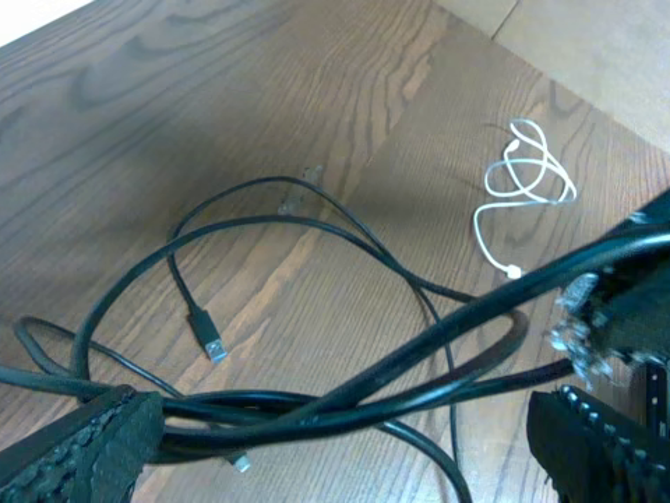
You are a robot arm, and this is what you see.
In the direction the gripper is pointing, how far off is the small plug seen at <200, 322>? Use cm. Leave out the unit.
22.4
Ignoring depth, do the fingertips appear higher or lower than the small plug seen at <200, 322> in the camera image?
lower
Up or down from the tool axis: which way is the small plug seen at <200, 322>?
down
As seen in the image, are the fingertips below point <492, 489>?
no
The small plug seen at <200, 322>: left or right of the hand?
left
